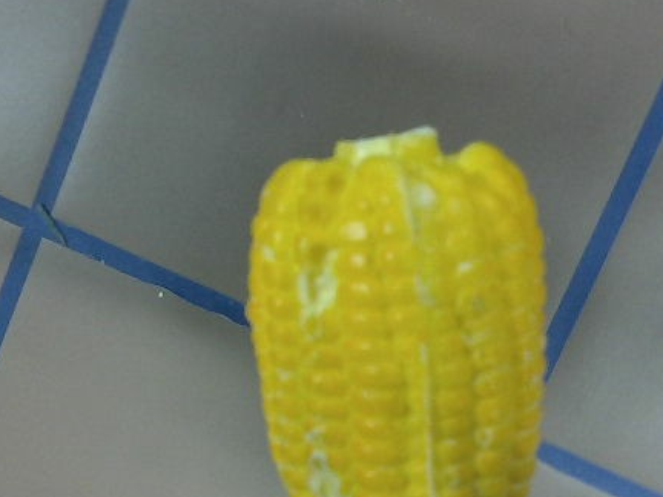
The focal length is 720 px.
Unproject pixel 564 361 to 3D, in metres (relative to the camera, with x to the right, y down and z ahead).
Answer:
(0.107, 0.052, 0.326)

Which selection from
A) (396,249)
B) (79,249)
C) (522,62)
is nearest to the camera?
(396,249)

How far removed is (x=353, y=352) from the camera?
0.12 m

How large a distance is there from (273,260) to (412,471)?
0.141 feet

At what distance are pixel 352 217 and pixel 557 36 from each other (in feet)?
0.76

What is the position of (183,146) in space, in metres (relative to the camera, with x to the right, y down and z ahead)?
(-0.069, -0.047, 0.336)

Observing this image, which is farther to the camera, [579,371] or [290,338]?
[579,371]

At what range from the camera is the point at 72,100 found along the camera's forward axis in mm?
333

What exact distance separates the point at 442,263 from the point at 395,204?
0.040 feet

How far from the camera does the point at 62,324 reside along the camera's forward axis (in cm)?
34.6

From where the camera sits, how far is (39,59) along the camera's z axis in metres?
0.34

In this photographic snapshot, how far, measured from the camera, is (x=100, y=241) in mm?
342

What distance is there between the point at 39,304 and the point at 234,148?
0.395 ft

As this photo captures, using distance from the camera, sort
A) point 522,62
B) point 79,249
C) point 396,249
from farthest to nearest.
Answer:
point 79,249 → point 522,62 → point 396,249

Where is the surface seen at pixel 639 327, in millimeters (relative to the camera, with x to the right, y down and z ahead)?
(140, 36, 323)

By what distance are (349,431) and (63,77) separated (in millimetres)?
272

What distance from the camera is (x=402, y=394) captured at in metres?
0.12

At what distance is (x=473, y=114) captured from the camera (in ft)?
1.05

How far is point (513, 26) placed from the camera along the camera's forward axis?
1.029 ft

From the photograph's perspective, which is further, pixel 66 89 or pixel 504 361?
pixel 66 89

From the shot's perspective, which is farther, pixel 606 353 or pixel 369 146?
pixel 606 353

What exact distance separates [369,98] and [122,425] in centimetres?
19.4

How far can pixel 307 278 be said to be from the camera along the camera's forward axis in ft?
0.39
